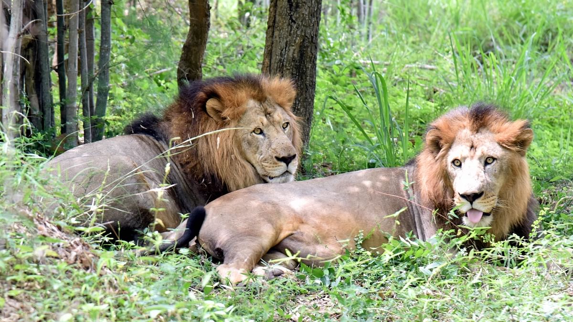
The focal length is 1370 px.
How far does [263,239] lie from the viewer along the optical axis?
27.3 ft

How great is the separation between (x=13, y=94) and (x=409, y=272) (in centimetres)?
325

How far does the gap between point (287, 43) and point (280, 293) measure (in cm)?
440

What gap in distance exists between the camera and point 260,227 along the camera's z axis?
27.7 feet

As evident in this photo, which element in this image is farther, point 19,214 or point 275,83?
point 275,83

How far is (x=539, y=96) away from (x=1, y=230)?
39.1 ft

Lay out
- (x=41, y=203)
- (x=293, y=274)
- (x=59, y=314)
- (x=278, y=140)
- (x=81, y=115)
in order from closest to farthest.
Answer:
1. (x=59, y=314)
2. (x=41, y=203)
3. (x=293, y=274)
4. (x=278, y=140)
5. (x=81, y=115)

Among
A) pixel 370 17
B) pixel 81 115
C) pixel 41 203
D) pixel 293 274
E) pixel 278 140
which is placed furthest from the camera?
pixel 370 17

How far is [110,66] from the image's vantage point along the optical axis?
11.0 m

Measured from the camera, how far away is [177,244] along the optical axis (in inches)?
318

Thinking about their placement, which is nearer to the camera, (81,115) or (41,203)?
(41,203)

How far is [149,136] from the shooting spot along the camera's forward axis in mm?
9937

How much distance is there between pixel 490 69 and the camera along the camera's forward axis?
1510 centimetres

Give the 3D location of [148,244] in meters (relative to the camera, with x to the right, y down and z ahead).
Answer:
(-0.85, 0.51, 8.41)

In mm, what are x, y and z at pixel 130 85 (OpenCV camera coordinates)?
(-1463, -706, 12805)

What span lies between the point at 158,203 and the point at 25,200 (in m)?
3.33

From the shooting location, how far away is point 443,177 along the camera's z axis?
28.4 ft

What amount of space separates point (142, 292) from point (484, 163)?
130 inches

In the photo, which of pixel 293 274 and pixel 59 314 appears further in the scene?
pixel 293 274

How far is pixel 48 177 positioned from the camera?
20.6 feet

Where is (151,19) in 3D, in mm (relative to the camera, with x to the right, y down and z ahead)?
(-1185, -1241, 12016)

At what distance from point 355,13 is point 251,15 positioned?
3.24 m

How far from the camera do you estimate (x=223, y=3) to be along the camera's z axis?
23531 mm
